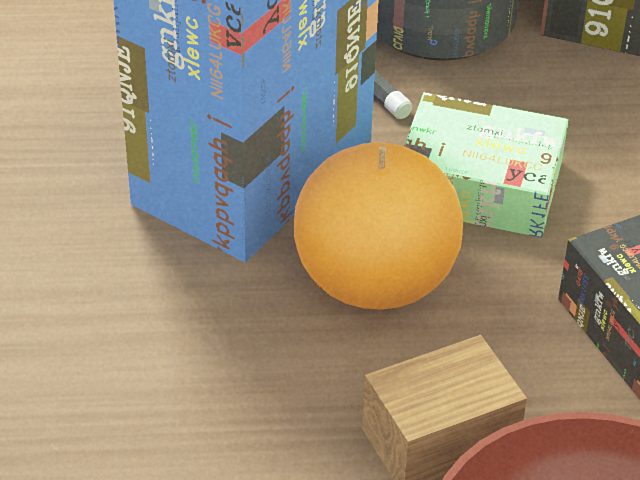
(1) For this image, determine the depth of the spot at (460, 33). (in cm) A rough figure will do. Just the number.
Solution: 80
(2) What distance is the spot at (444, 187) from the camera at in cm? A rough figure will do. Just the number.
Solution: 66
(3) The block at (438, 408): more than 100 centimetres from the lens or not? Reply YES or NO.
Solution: NO
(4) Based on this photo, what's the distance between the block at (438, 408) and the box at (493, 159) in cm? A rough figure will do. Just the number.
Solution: 15
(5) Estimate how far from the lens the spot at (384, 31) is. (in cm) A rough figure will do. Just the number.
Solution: 81
